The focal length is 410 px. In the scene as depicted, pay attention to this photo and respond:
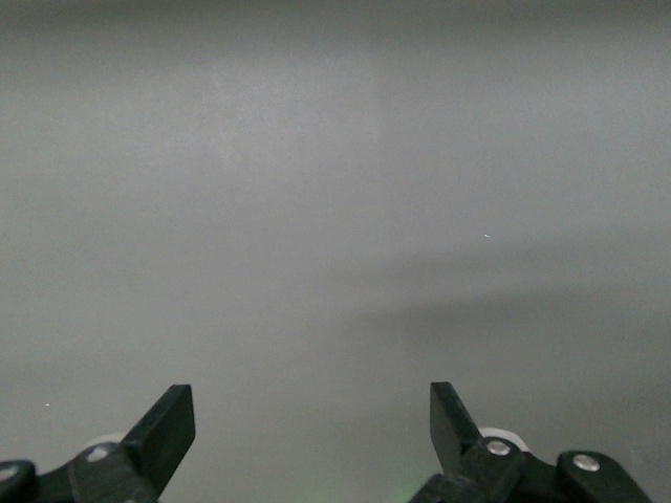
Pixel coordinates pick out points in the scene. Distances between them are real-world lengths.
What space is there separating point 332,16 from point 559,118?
331 mm

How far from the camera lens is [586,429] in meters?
0.636

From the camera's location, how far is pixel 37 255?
0.588 metres

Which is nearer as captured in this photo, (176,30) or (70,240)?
(176,30)

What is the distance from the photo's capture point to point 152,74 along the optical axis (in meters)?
0.538

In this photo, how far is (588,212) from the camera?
56.9 centimetres

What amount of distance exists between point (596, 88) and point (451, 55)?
199 mm

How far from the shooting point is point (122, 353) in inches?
24.29

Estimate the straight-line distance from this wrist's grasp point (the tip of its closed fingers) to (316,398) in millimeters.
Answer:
491

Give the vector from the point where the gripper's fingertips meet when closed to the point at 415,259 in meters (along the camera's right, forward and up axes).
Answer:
(0.121, 0.419, 0.057)

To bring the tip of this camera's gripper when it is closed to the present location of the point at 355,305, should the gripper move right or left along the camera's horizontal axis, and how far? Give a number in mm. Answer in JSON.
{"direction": "right", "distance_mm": 35}

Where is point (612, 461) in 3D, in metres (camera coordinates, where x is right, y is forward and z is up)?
(0.066, 0.098, -0.050)

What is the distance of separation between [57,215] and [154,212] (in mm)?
142

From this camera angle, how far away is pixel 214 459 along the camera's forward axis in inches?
25.70

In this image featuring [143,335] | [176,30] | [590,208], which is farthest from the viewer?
[143,335]

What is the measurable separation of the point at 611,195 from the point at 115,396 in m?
0.796

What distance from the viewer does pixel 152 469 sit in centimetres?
11.9

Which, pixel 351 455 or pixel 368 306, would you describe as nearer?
pixel 368 306

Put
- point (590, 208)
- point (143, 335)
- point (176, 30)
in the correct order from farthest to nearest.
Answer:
point (143, 335) → point (590, 208) → point (176, 30)

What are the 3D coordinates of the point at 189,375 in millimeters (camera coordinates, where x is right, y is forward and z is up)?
(-230, 623, -184)

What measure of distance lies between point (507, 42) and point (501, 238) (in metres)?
0.259

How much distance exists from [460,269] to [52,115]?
60.5cm

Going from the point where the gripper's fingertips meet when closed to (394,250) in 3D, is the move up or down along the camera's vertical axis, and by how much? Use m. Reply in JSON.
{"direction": "up", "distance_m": 0.069}

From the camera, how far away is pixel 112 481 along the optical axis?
93mm

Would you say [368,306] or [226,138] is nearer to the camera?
[226,138]

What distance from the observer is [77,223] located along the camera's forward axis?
57.8 centimetres

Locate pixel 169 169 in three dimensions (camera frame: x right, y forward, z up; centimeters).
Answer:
(-23.5, 56.2, 12.1)
